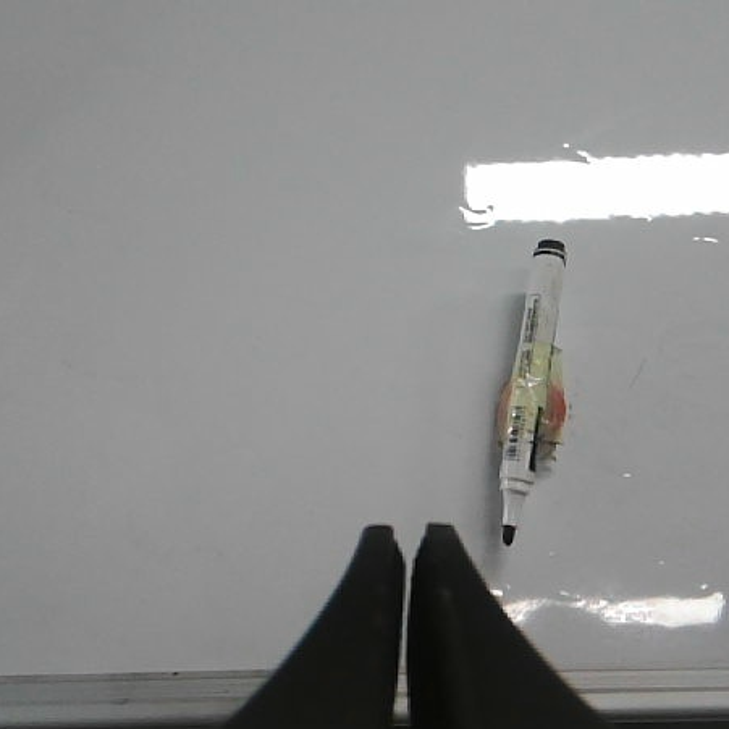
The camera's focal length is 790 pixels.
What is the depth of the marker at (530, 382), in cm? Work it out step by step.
True size ≈ 13.5 cm
Endpoints: (510, 544), (548, 239)
Apparent size = √((548 - 510)² + (544 - 239)²) = 307 px
Depth = focal length × true size / apparent size = 790 × 13.5 / 307 = 34.7 cm
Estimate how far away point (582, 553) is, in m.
0.34
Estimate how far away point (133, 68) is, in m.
0.43
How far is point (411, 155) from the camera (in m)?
0.41
